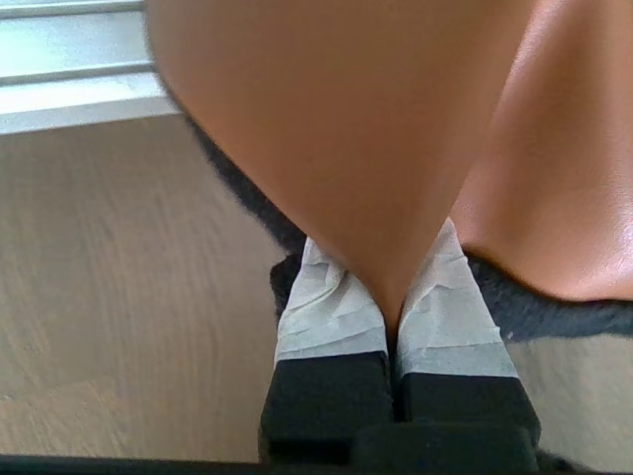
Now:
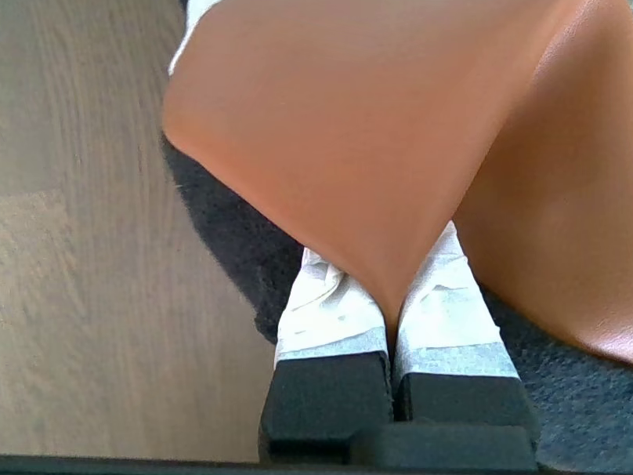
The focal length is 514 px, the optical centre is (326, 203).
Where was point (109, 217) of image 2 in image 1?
[153, 422]
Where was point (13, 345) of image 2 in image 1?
out of view
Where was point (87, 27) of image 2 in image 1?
[131, 239]
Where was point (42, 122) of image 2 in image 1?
[86, 338]
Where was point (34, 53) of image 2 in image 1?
[77, 271]
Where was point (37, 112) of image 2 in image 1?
[81, 328]
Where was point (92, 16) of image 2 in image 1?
[136, 227]
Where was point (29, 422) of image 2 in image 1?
out of view
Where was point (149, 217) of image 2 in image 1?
[193, 417]
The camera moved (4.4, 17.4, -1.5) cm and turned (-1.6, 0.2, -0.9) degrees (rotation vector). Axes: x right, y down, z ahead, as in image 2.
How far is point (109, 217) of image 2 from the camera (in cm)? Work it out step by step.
In image 1: (153, 422)
Lens distortion: small
With the camera's turn undone = (153, 422) rotated by (1.6, -0.2, 0.9) degrees = (150, 403)
Shift in y = 403 - 217 = 186 px
Pixels from centre = 403 - 203 = 200 px
Depth = (focal length * move down - pixels from centre * move ahead) / shift = (514 * 17.4 - 200 * (-1.5)) / 186 = (8943.6 - (-300)) / 186 = 9243.6 / 186 = 49.7 cm
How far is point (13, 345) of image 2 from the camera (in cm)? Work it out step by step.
In image 1: out of view, so can't triangulate
Depth by eye ≈ 47.9 cm
